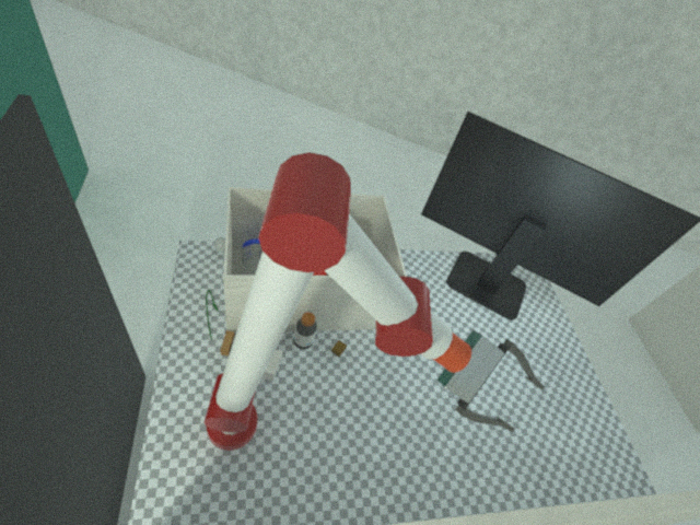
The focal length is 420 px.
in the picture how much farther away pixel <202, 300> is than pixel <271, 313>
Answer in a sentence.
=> The depth offset of pixel <202, 300> relative to pixel <271, 313> is 55.1cm.
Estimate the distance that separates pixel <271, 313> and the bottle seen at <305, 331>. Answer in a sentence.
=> Going straight from pixel <271, 313> to the bottle seen at <305, 331> covers 47.2cm.
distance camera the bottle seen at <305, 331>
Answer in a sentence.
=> As far as I can tell, the bottle seen at <305, 331> is 93.3cm from the camera.
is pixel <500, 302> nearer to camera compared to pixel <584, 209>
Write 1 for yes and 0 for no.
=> 0
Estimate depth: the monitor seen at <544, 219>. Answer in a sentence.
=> The image puts the monitor seen at <544, 219> at a depth of 101.7cm.
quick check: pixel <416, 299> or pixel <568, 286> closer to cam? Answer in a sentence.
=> Looking at pixel <416, 299> and pixel <568, 286>, what sits nearer the lens is pixel <416, 299>.
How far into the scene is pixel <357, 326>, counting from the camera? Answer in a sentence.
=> Pixel <357, 326> sits 104.1cm from the camera.
